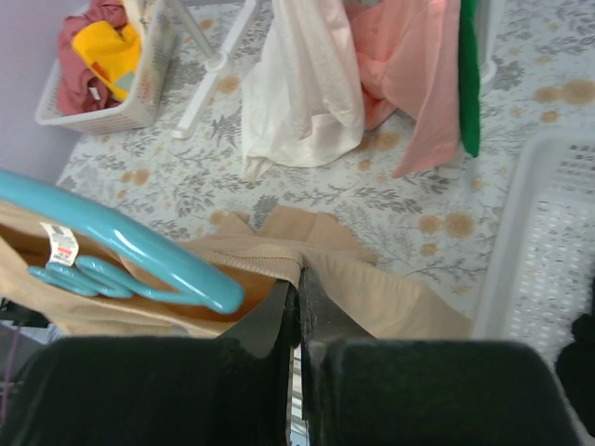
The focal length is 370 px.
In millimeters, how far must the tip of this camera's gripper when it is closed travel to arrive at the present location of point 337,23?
317

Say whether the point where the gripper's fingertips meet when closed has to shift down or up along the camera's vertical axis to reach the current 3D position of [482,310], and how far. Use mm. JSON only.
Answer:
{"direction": "down", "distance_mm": 68}

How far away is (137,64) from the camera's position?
742 mm

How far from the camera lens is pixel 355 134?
1.838 ft

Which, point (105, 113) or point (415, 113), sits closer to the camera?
point (415, 113)

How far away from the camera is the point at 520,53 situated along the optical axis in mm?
576

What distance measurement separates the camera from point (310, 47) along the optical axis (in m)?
0.367

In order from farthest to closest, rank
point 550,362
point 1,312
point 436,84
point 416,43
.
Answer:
point 1,312 > point 550,362 > point 416,43 > point 436,84

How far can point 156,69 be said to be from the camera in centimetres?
78.4

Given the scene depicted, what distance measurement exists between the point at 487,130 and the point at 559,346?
315mm

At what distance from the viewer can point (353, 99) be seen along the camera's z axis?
0.438 m

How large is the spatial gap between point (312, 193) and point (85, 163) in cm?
56.4

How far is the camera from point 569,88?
533 mm

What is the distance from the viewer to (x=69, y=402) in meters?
0.031

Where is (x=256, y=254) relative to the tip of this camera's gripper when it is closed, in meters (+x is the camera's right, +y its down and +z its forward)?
(-0.018, -0.007, 0.001)

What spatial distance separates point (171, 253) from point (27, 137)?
3.044 ft

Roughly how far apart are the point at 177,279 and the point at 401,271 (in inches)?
17.46

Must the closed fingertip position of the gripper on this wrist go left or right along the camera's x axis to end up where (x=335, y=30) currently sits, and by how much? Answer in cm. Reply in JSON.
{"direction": "right", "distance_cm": 3.6}

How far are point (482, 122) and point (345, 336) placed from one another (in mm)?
580

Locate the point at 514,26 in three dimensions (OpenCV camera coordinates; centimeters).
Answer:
(35.4, -33.3, 59.6)

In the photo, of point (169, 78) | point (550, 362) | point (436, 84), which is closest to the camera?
point (436, 84)

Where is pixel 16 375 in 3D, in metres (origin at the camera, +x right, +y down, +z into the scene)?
(-0.551, 0.288, 0.697)

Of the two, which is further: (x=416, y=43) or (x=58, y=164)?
(x=58, y=164)

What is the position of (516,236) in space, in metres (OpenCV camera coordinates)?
(0.282, 0.012, 0.473)

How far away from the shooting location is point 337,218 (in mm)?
581

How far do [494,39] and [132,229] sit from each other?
685 mm

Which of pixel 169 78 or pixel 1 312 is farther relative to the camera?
pixel 169 78
